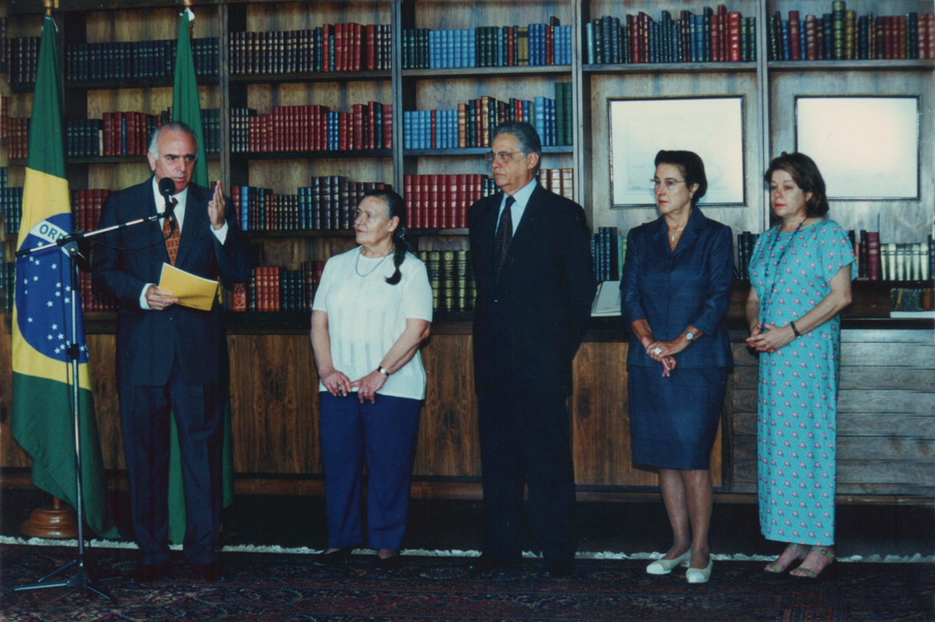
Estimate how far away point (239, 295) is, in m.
4.816
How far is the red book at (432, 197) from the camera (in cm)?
474.6
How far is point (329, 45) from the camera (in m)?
4.805
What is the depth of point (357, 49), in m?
4.754
